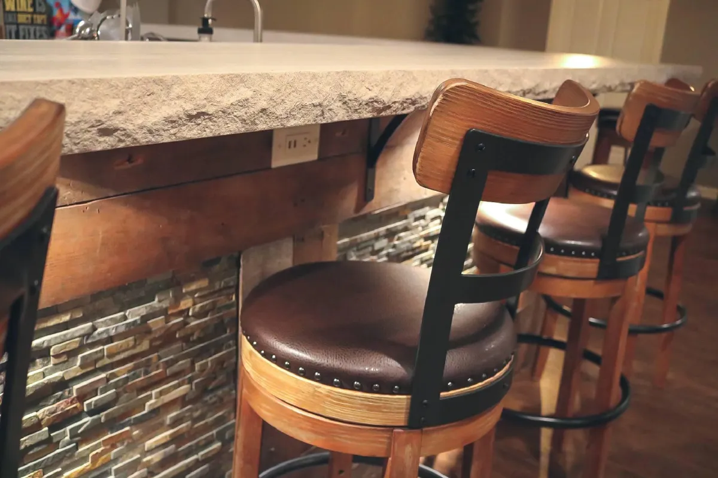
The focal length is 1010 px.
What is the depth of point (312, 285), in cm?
202.4
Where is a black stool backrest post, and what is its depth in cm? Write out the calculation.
Location: (471, 174)
Edges: (428, 424), (514, 97)
Apparent size = sqrt((514 - 428)**2 + (424 - 97)**2) = 338 px
True size ~ 57.9 cm
Depth = focal length * true size / apparent size = 1010 * 57.9 / 338 = 173.0 cm
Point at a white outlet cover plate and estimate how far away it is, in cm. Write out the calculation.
Location: (294, 145)
Edges: (271, 155), (319, 133)
Apparent size = sqrt((319 - 271)**2 + (155 - 133)**2) = 53 px
True size ~ 11.7 cm
Depth = focal length * true size / apparent size = 1010 * 11.7 / 53 = 223.0 cm
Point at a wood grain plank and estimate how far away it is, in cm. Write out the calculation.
Location: (212, 219)
Edges: (49, 259), (410, 168)
Apparent size = sqrt((410 - 49)**2 + (259 - 168)**2) = 372 px
True size ~ 77.4 cm
Depth = focal length * true size / apparent size = 1010 * 77.4 / 372 = 210.1 cm
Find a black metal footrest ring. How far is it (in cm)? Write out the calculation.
Location: (632, 326)
Edges: (546, 306), (687, 320)
Apparent size = sqrt((687 - 546)**2 + (320 - 306)**2) = 142 px
True size ~ 43.6 cm
Depth = focal length * true size / apparent size = 1010 * 43.6 / 142 = 310.1 cm
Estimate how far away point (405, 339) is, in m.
1.843
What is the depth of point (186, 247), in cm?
207.9
